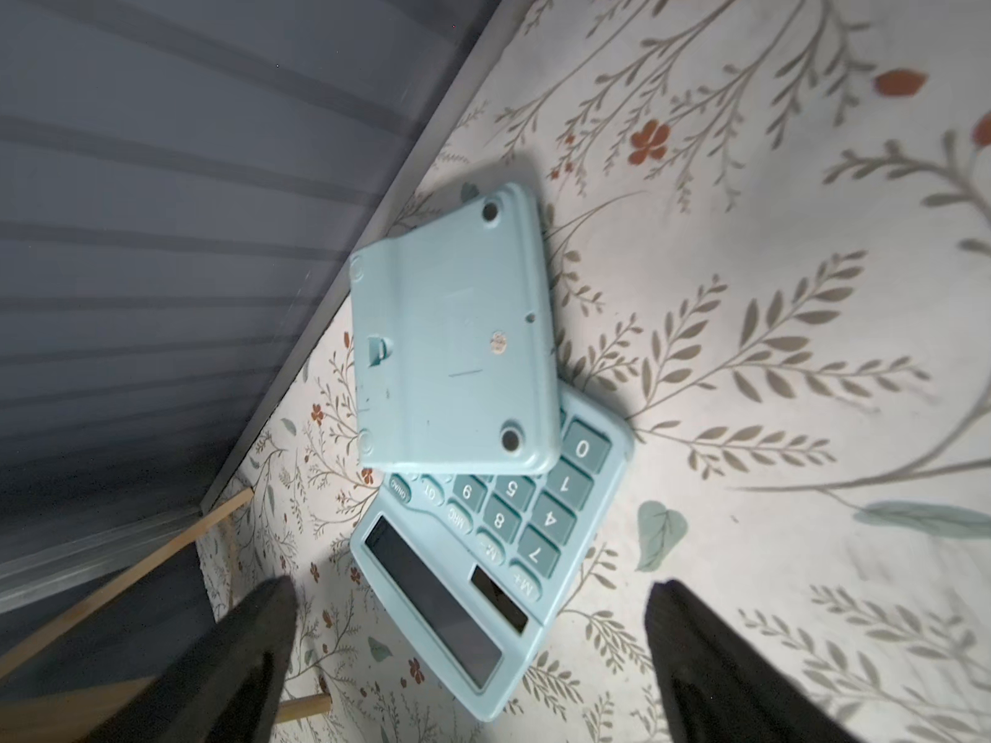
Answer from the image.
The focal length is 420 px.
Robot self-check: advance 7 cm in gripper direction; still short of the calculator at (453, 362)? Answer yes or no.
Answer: yes
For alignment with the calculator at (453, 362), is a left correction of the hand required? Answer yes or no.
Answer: yes
